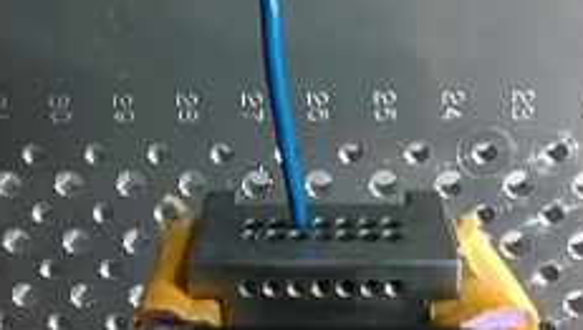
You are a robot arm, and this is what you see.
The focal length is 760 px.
sensor-to-point (114, 210) distance = 0.245 m
camera-to-point (39, 66) distance = 0.231 m
depth of point (493, 6) = 0.211 m
point (339, 71) distance to camera = 0.222 m
camera range to point (561, 215) = 0.230 m
